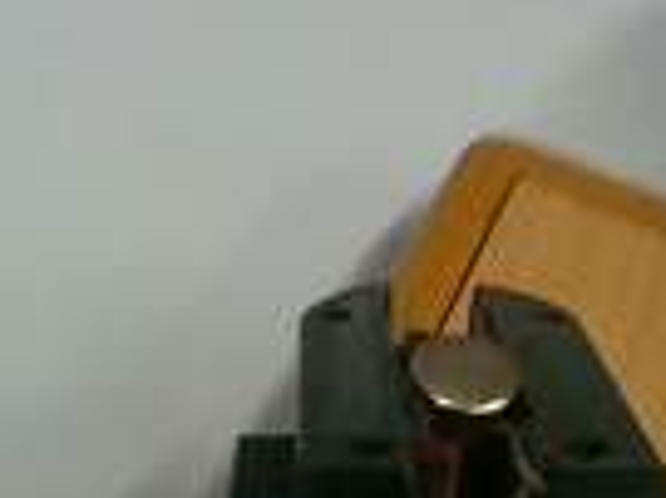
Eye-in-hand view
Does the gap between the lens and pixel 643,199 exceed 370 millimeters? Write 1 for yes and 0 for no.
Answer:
0
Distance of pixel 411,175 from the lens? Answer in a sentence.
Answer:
The depth is 187 millimeters.
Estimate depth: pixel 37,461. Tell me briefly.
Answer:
About 143 millimeters.
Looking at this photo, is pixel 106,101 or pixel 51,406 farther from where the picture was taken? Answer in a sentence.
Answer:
Pixel 106,101 sits farther back.
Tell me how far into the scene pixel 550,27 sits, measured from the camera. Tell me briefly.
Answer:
220 millimeters or so.
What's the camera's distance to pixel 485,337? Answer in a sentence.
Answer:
The camera is 99 millimeters from pixel 485,337.
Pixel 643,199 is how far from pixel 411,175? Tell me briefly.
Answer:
roughly 42 millimeters
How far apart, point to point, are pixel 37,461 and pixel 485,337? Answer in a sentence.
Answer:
My estimate is 72 millimeters.
